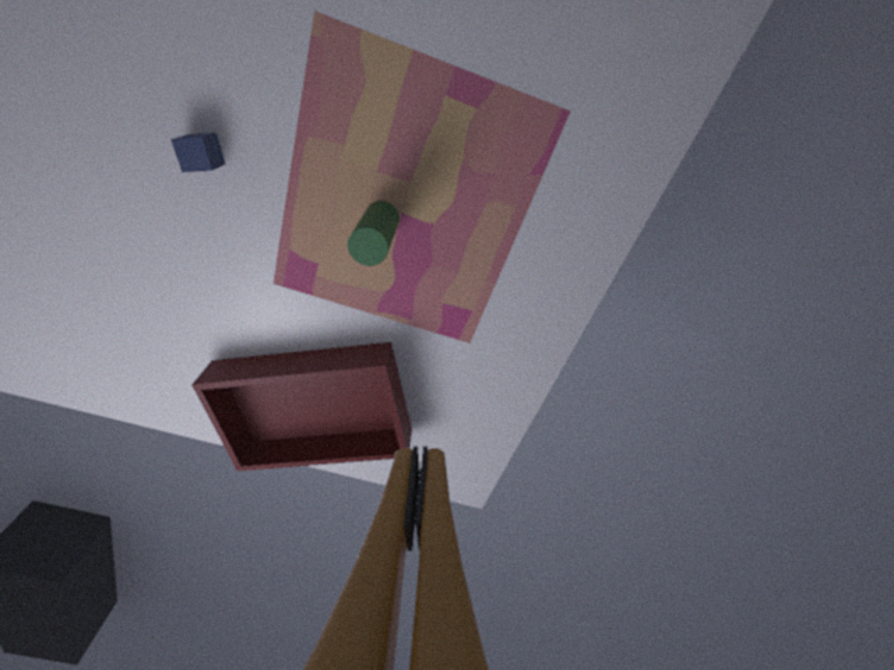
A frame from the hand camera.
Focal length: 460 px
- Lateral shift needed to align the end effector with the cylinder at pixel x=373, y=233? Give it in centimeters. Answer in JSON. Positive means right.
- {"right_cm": -6.3}
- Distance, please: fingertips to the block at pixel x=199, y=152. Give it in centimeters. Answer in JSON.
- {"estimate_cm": 41.0}
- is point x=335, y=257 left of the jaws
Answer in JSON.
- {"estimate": true}
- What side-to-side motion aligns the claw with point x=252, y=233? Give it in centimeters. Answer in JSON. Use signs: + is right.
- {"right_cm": -20.2}
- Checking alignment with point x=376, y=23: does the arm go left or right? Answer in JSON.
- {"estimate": "left"}
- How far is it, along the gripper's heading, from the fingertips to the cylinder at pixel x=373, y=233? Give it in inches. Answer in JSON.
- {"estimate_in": 11.5}
